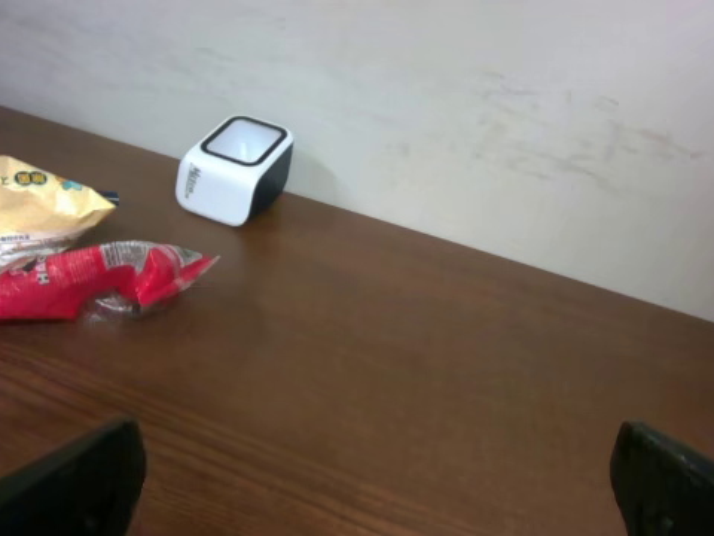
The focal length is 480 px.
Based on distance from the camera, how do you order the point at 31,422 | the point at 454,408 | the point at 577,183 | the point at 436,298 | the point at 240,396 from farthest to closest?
the point at 577,183 > the point at 436,298 > the point at 454,408 > the point at 240,396 > the point at 31,422

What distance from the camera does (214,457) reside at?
28.3 centimetres

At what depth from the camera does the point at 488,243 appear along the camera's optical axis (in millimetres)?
615

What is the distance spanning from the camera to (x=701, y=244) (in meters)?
0.550

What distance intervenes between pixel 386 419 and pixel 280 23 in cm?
46.4

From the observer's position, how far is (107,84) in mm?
649

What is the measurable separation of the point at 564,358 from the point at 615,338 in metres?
0.094

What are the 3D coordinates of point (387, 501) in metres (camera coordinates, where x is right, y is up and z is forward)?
(0.018, -0.136, 0.281)

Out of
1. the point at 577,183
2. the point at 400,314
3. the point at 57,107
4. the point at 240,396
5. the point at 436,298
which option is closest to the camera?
the point at 240,396

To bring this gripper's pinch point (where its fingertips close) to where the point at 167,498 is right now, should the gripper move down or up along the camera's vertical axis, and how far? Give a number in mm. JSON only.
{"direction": "down", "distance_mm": 86}

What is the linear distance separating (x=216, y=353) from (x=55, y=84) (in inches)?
21.12

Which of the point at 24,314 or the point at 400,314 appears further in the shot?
the point at 400,314

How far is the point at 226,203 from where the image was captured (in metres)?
0.521

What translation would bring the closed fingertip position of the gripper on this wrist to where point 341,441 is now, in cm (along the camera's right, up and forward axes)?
(-1.3, -7.7, 21.7)

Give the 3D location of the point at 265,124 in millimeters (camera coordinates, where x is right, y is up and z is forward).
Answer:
(-108, 171, 579)

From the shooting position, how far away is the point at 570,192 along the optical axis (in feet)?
1.840

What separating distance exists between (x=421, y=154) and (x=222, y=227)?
0.822ft

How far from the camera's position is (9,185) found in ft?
1.221

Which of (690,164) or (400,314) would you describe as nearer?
(400,314)

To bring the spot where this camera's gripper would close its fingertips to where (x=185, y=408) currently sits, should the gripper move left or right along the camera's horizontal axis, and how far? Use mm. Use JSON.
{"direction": "left", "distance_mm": 112}

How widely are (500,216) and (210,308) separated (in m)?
0.370

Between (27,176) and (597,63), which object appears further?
(597,63)

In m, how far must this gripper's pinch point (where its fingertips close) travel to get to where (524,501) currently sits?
0.256

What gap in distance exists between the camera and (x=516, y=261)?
617 mm

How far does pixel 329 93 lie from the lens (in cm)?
58.3

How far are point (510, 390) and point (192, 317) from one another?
0.264 meters

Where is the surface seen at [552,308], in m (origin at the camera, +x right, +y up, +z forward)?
(0.219, -0.046, 0.531)
